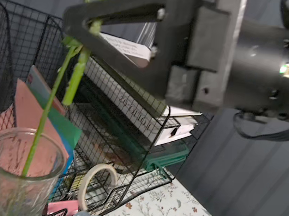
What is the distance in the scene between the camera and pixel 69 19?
15.1 centimetres

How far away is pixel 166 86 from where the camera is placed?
124 millimetres

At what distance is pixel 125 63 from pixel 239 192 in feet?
1.984

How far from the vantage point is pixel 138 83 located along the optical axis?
0.134 m

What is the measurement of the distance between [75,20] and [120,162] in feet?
1.313

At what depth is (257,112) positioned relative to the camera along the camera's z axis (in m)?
0.135

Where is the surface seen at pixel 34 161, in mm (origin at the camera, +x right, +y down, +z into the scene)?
(-125, 59, 297)

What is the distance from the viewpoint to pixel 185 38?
0.123 metres

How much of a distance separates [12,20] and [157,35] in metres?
0.484

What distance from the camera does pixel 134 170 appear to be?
19.49 inches

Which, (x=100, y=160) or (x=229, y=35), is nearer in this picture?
(x=229, y=35)

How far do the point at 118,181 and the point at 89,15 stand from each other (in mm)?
412

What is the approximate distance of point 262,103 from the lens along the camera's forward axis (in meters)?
0.128

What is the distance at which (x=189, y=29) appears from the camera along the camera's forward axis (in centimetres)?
12.2

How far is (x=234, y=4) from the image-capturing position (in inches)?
4.05

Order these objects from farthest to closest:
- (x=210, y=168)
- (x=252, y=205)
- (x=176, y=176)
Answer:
1. (x=176, y=176)
2. (x=210, y=168)
3. (x=252, y=205)

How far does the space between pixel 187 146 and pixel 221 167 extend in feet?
0.410

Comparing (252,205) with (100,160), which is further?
(252,205)

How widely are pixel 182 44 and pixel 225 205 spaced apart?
63.4cm

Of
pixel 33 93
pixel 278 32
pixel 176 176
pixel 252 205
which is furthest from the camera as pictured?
pixel 176 176

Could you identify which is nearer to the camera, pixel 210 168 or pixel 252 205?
pixel 252 205

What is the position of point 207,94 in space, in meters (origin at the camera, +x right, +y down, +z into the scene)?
(0.030, -0.006, 0.110)

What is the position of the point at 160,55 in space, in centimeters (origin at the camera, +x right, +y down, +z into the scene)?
(1.0, -2.6, 12.6)
